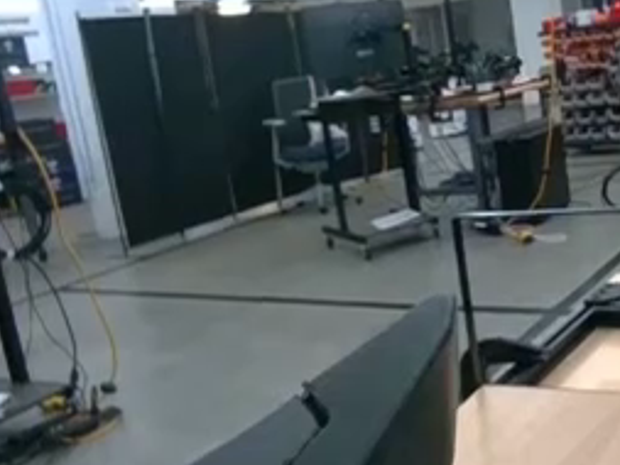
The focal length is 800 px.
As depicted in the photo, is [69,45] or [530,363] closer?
[530,363]

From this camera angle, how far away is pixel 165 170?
207.83 inches

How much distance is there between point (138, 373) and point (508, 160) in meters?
1.953

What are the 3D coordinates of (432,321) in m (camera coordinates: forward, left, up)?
(0.097, -0.015, -0.011)

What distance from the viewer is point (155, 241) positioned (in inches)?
208.89

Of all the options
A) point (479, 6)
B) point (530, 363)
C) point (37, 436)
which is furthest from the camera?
point (479, 6)

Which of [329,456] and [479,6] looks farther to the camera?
[479,6]

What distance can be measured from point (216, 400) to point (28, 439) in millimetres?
614

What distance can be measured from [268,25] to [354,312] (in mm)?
2729

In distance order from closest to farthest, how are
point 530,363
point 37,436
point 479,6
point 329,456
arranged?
point 329,456
point 530,363
point 37,436
point 479,6

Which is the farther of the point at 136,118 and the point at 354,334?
the point at 136,118

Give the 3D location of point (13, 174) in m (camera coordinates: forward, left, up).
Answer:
(2.996, 0.972, 0.202)

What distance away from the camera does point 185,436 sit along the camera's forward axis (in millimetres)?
2717

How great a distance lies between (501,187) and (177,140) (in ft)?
7.373

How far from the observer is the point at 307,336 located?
323.7cm

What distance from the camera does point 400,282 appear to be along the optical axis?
3.566 metres

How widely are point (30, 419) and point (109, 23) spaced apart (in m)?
2.763

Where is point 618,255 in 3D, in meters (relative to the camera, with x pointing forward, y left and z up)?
(3.277, -1.331, -0.108)

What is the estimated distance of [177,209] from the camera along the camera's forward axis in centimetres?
533.2

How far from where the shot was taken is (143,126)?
5.190 m

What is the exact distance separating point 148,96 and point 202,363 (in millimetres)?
2409

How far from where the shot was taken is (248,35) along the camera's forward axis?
5417 mm

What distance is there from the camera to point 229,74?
539.5 cm
